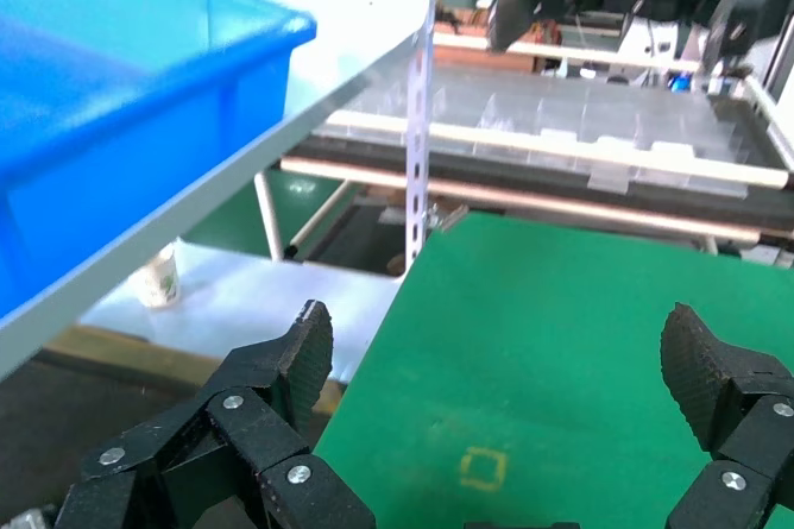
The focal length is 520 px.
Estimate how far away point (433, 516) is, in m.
0.44
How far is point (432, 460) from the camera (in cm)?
47.9
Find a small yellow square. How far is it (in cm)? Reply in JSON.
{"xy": [479, 467], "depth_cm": 47.5}
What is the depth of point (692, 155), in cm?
95.8
